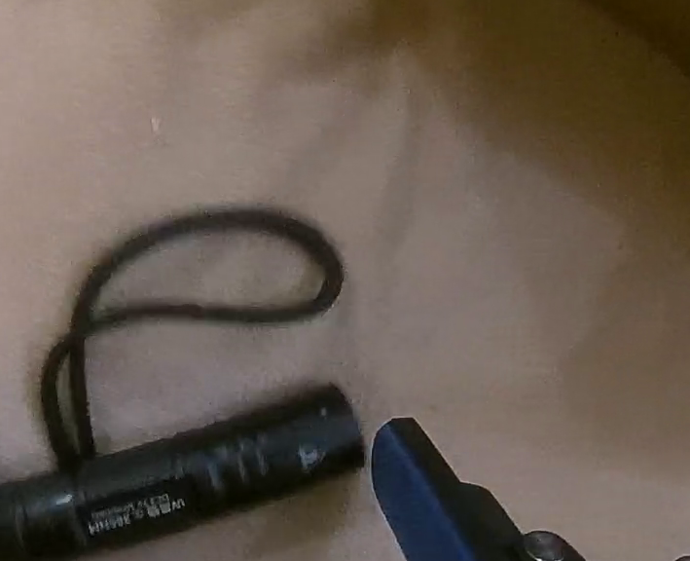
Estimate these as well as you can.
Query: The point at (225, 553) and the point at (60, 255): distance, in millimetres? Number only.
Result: 75
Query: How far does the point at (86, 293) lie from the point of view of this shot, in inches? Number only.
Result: 4.4
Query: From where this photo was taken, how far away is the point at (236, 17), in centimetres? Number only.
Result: 11.9
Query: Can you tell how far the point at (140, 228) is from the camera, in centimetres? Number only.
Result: 11.5
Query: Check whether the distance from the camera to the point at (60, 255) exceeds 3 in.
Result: Yep
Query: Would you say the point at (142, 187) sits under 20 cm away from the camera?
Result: Yep
